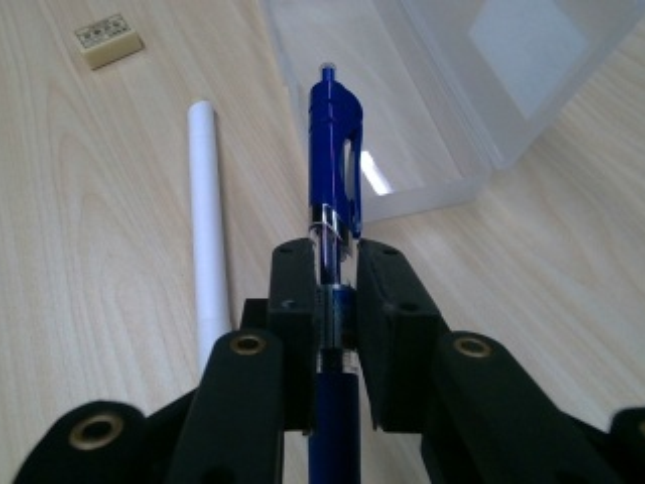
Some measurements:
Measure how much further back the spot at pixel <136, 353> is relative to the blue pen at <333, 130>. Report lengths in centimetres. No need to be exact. 5
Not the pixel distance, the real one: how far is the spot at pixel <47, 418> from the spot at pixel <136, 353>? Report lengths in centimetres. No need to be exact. 4
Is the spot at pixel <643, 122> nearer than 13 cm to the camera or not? No.
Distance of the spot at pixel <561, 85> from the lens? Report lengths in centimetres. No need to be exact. 16
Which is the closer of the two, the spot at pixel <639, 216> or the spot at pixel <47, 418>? spot at pixel <47, 418>
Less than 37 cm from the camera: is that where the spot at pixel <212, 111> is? Yes.
